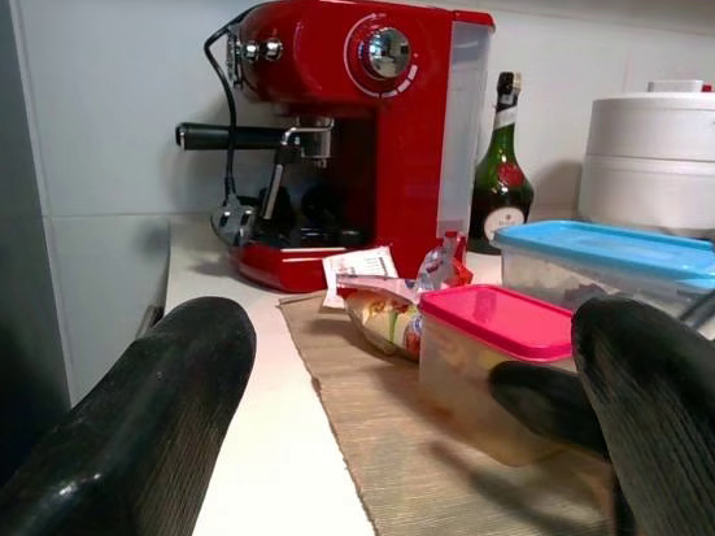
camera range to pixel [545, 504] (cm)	23.8
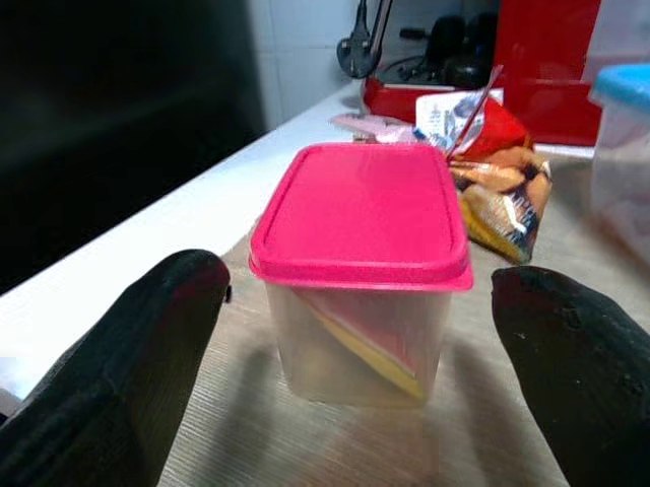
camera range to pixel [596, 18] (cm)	29.3
